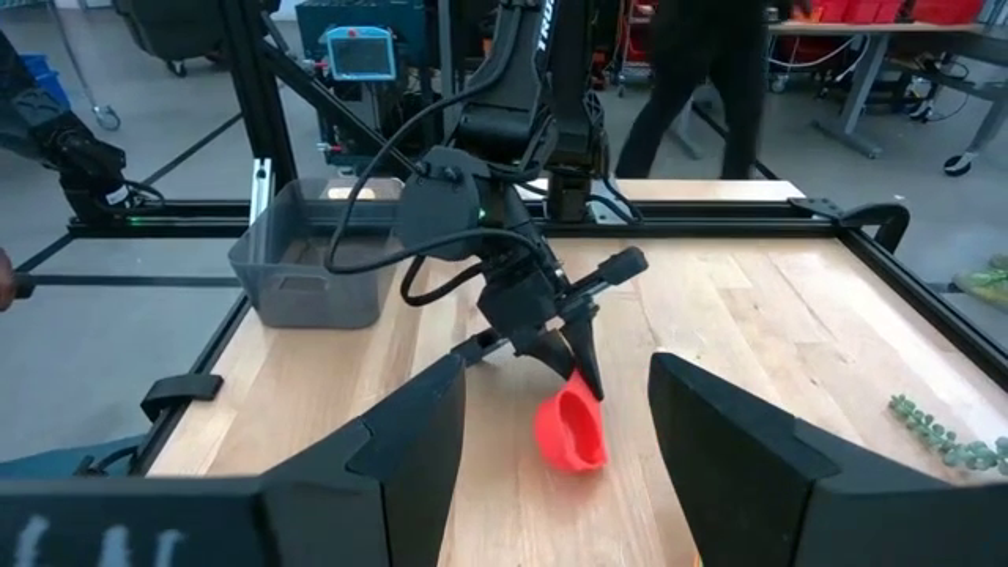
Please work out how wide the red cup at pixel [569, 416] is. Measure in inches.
Around 2.0 inches.

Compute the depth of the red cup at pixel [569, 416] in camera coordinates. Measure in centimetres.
Around 38.6 centimetres.

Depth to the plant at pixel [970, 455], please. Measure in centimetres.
Around 37.7 centimetres.

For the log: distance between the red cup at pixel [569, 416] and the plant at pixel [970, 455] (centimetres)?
Around 30.2 centimetres.

